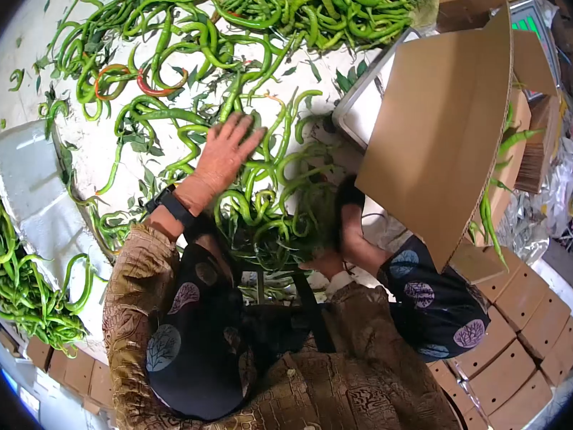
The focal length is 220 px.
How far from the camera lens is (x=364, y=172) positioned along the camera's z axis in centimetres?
42.7

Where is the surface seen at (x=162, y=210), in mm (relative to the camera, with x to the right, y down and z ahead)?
(-190, -4, 298)

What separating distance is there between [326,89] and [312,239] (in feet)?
1.247

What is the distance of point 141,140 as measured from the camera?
0.406m

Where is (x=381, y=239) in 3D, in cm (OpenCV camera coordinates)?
(31.1, 8.5, 67.8)

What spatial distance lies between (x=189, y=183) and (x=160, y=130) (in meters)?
0.208

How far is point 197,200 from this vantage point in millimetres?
330

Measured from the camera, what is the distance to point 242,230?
0.573 m

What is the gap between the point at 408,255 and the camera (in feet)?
1.364

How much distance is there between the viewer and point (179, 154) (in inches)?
17.62

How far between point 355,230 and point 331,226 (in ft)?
0.216

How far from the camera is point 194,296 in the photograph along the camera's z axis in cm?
23.9

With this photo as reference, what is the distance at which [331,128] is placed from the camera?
0.488 meters

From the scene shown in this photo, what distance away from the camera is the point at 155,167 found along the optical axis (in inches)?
17.45

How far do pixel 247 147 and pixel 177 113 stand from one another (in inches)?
6.87

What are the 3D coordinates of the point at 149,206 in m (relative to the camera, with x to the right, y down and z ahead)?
(-0.238, -0.012, 0.332)
